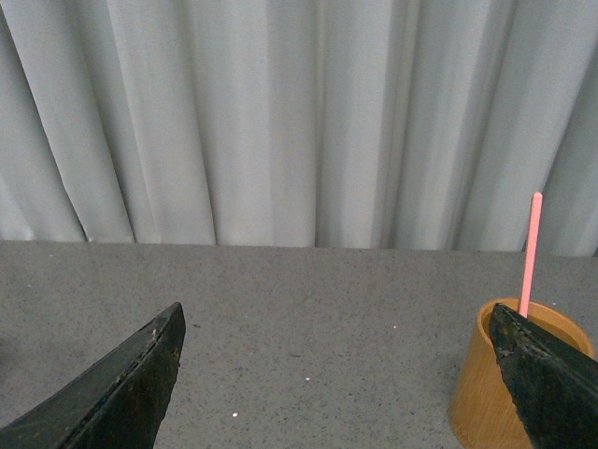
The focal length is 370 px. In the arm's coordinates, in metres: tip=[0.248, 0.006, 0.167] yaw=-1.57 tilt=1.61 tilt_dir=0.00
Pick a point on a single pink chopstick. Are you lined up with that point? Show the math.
Single pink chopstick: at (530, 253)
Where the gripper would land, going straight down: below the image
Error right in the image ≈ 0.184 m
Error up in the image ≈ 0.191 m
Image right, in the arm's axes = (cos(yaw), sin(yaw)) = (cos(-1.57), sin(-1.57)) = (0.001, -1.000)
Image up, in the arm's axes = (-sin(yaw), cos(yaw)) = (1.000, 0.001)
Move = error right * image right + error up * image up = 0.184 * (0.001, -1.000) + 0.191 * (1.000, 0.001) = (0.191, -0.184) m
Goal = tip + move = (0.248, 0.006) + (0.191, -0.184) = (0.439, -0.178) m
Distance to move = sqrt(0.191^2 + (-0.184)^2) = 0.265 m
Lined up (within 0.02 m)? 0.265 >= 0.02, so no
